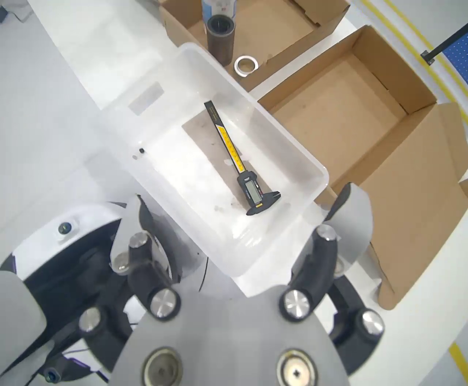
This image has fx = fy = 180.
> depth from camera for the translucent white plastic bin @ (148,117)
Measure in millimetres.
308
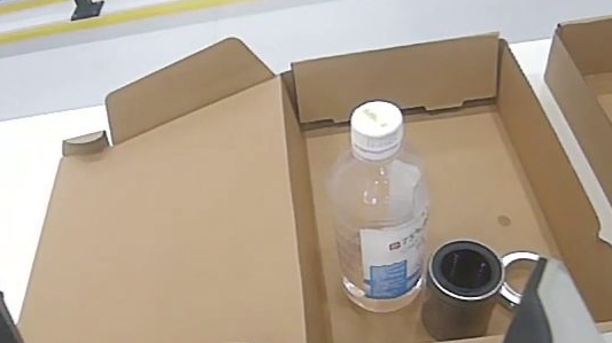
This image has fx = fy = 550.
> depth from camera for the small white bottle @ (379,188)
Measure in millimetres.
340
